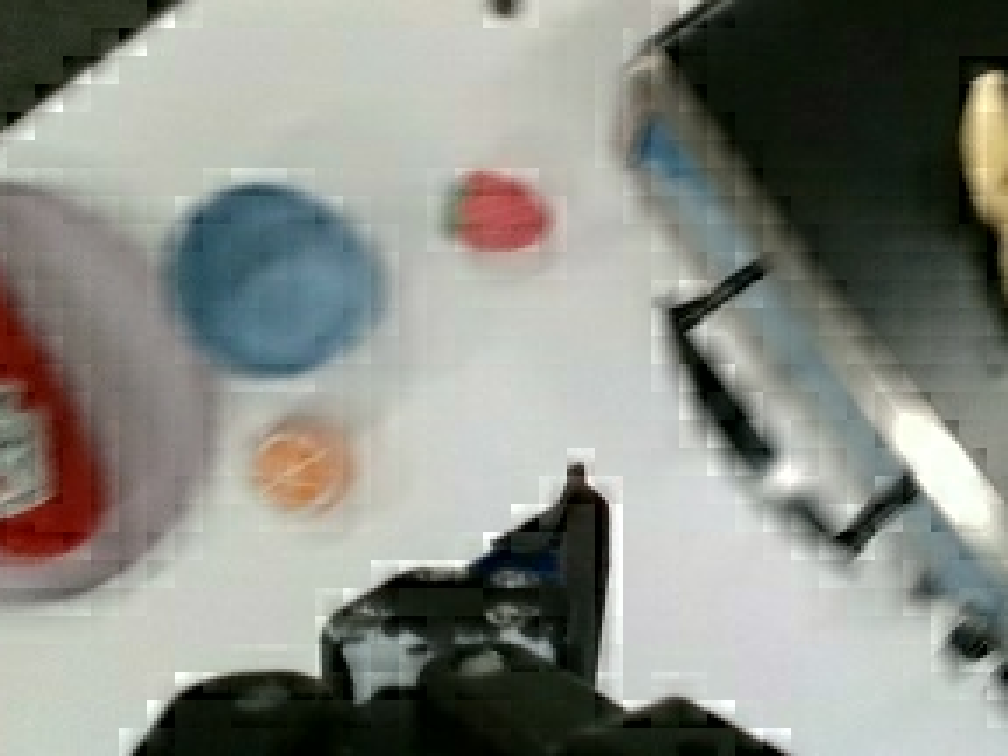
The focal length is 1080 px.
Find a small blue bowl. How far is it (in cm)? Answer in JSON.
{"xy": [274, 260], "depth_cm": 58.4}
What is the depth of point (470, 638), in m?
0.11
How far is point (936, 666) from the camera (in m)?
0.60
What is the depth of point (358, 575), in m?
0.59
